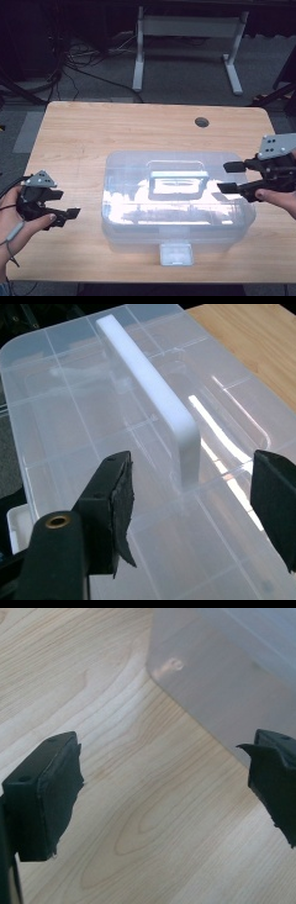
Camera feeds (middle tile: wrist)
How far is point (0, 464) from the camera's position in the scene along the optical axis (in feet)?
4.145

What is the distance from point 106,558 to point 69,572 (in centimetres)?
2.4

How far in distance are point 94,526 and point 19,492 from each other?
1.646 ft

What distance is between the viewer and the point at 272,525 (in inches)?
3.30

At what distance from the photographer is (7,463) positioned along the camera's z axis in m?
1.266

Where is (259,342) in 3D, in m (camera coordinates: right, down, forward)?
(0.220, -0.215, 0.509)

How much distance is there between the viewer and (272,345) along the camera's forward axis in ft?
1.648

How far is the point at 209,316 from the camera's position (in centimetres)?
57.7

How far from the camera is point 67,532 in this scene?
0.064m

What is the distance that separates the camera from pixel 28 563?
5.5cm

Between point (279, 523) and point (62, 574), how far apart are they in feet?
0.205

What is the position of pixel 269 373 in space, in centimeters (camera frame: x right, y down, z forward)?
(21.5, -13.9, 45.8)

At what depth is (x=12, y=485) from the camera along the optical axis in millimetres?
1198

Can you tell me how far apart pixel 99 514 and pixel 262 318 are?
0.628 metres

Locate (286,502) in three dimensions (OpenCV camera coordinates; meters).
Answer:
(0.040, 0.014, 0.074)

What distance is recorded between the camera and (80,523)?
6.8 centimetres
